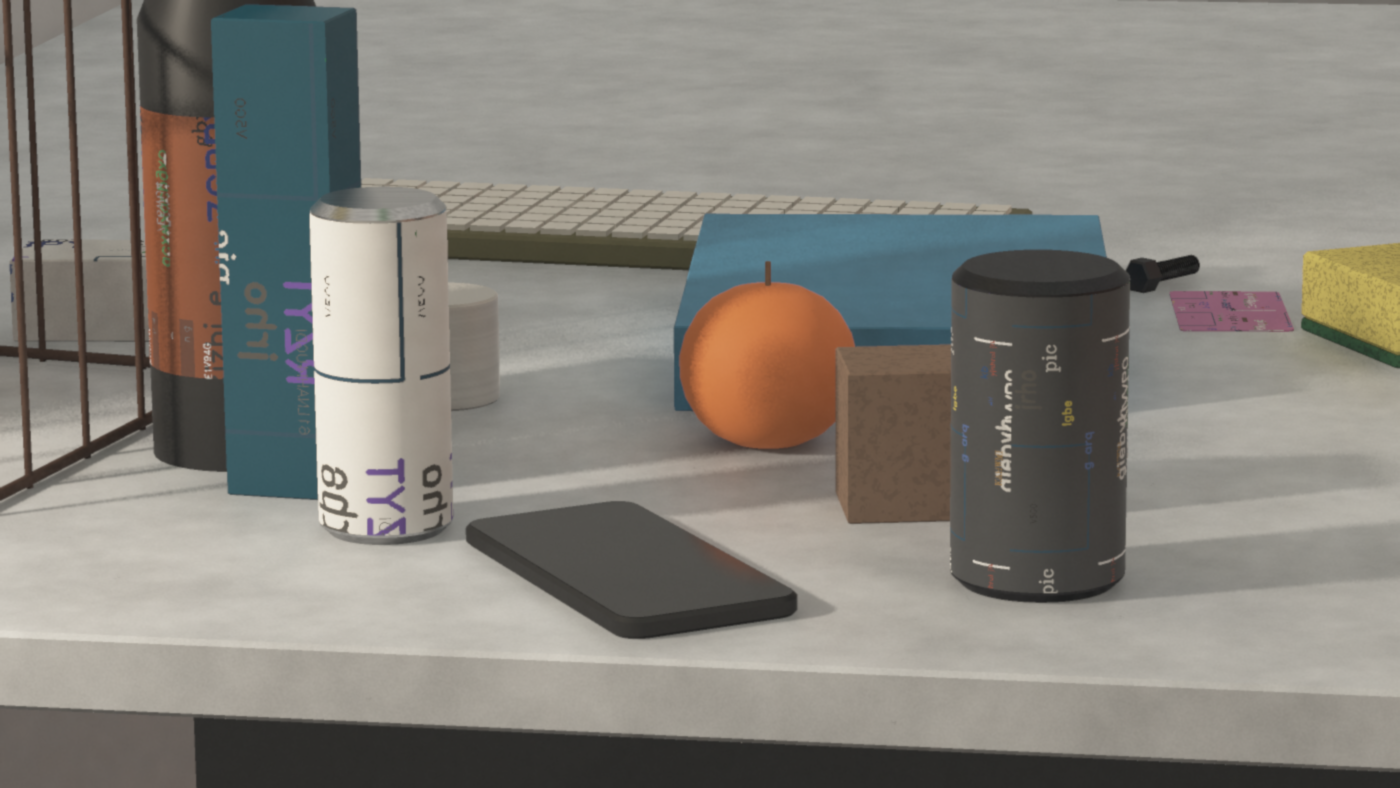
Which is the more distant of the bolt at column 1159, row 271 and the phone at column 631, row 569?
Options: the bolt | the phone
the bolt
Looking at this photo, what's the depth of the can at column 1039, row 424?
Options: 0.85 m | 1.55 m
1.55 m
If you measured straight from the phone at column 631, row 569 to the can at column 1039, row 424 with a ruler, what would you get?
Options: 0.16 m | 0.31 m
0.16 m
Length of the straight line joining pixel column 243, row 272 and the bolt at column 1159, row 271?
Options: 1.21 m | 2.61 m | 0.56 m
0.56 m
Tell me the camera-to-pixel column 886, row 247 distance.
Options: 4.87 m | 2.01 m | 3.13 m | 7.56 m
2.01 m
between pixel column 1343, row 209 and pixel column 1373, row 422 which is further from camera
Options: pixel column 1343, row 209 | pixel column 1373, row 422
pixel column 1343, row 209
